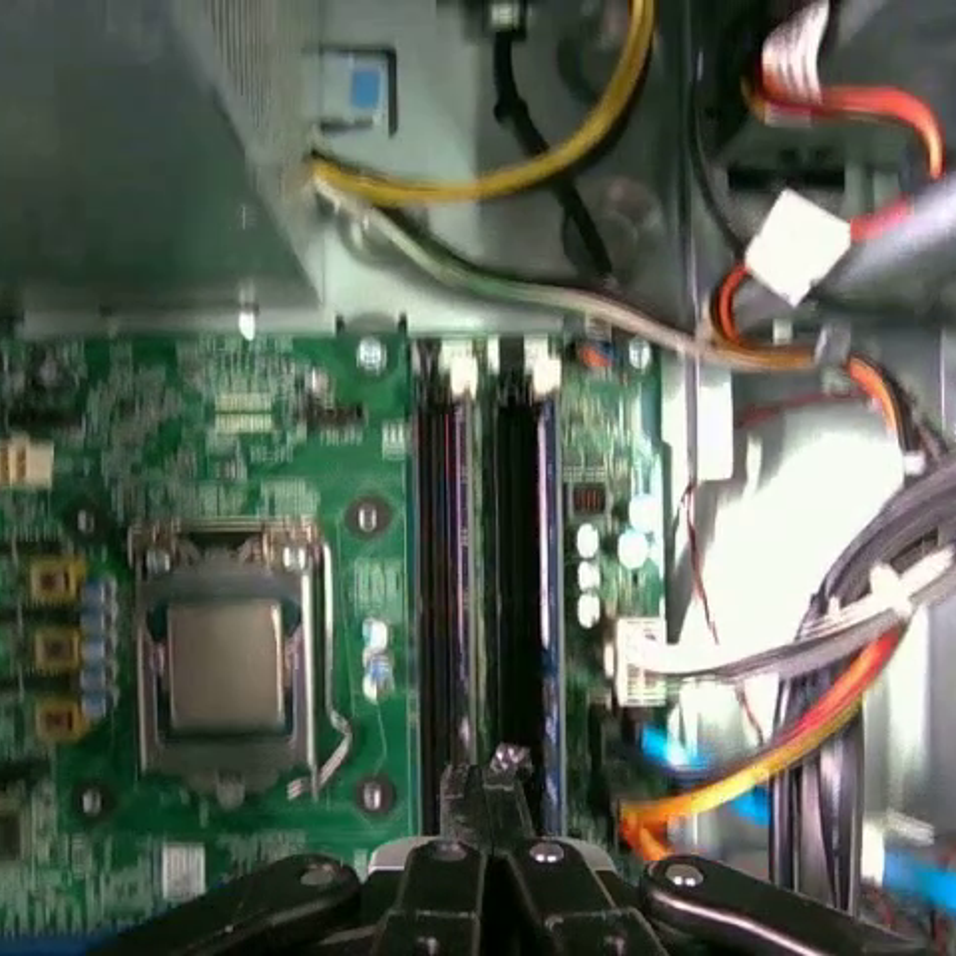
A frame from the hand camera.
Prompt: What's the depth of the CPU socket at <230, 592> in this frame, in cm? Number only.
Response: 20.7

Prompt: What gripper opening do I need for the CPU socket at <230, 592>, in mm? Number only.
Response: 47

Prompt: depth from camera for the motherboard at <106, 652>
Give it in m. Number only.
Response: 0.207

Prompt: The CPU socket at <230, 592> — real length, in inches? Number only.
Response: 2.7

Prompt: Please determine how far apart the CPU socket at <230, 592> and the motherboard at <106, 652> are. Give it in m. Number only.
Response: 0.036

